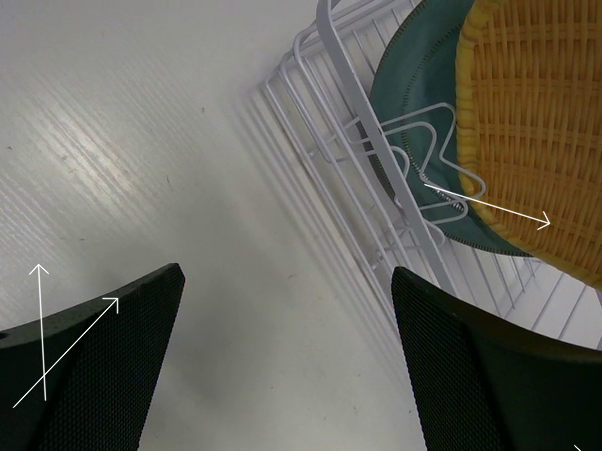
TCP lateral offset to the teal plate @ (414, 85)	Right 9.0 cm.
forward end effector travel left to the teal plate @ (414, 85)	17.8 cm.
